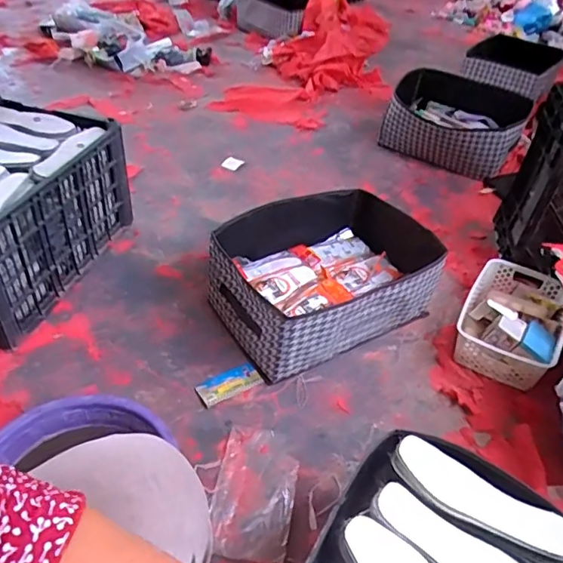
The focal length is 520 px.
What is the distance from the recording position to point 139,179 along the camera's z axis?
1554 mm

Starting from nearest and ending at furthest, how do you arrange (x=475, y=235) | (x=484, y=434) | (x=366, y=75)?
(x=484, y=434) < (x=475, y=235) < (x=366, y=75)

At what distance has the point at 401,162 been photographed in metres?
1.75

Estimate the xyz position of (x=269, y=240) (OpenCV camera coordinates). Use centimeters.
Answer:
(-2.8, -9.2, 117.2)

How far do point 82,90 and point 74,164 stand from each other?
114.2 centimetres

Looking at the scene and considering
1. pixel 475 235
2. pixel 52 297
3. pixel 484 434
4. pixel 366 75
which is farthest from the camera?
pixel 366 75

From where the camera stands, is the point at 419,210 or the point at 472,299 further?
the point at 419,210

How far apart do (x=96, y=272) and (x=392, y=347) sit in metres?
0.71

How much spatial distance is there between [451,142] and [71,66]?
5.284 feet

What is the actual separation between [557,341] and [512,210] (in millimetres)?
397

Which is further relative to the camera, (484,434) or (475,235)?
(475,235)

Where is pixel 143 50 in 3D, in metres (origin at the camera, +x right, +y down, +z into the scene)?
(-0.570, -0.952, 2.144)

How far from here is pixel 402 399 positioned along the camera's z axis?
3.327ft

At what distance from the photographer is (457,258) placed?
1336mm

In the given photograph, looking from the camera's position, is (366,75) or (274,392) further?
(366,75)

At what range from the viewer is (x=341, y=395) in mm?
1008

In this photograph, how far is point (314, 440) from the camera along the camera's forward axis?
929 millimetres

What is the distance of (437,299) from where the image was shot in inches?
49.44

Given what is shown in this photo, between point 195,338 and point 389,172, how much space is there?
35.97 inches

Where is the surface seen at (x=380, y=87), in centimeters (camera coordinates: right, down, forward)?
(43.4, -85.0, 228.0)

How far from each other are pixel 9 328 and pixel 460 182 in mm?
1382

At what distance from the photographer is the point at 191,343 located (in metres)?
1.08

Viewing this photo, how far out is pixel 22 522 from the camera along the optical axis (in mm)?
280
